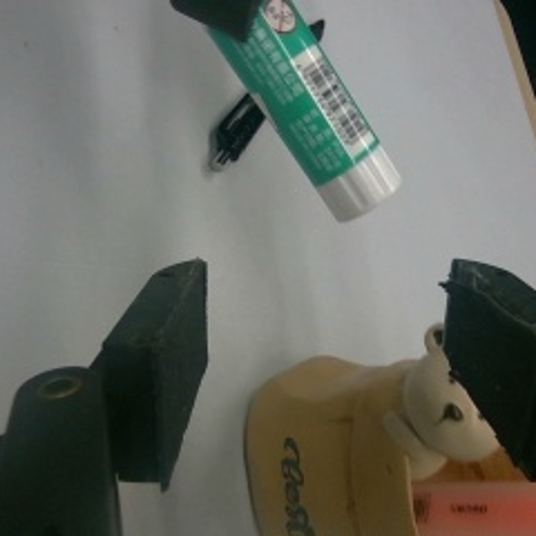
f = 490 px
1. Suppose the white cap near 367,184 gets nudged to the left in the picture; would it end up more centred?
yes
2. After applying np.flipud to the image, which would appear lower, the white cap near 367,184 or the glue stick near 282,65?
the glue stick
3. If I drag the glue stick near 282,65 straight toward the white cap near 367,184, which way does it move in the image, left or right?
right
